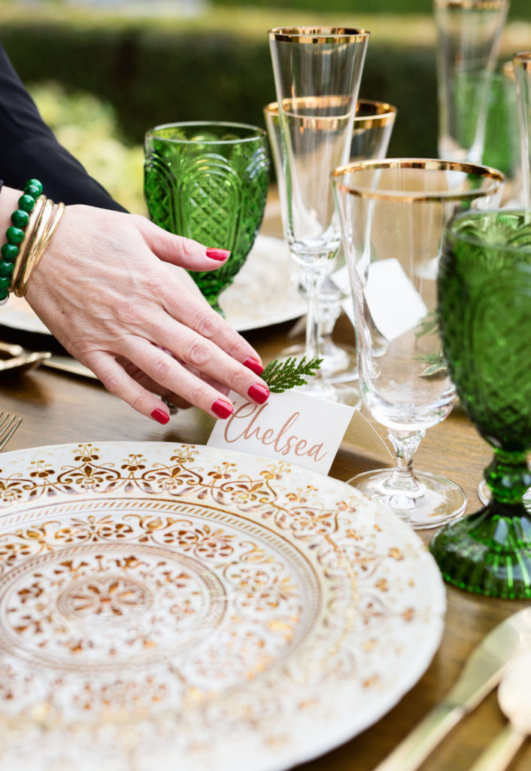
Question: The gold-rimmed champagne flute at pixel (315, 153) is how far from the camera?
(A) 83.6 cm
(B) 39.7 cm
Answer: A

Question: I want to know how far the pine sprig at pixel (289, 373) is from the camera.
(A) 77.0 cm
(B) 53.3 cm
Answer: A

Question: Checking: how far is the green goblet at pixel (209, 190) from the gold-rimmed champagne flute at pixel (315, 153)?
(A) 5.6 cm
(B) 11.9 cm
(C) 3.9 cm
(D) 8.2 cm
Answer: D

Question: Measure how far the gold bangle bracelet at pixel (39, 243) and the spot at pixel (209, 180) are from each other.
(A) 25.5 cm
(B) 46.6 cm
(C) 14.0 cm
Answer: C

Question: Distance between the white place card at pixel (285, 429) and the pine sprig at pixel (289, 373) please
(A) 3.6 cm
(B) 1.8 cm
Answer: A

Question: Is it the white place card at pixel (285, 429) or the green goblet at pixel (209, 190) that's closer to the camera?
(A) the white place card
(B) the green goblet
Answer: A

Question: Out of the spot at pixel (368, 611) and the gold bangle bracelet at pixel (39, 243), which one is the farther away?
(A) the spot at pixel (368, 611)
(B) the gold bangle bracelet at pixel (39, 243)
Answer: B

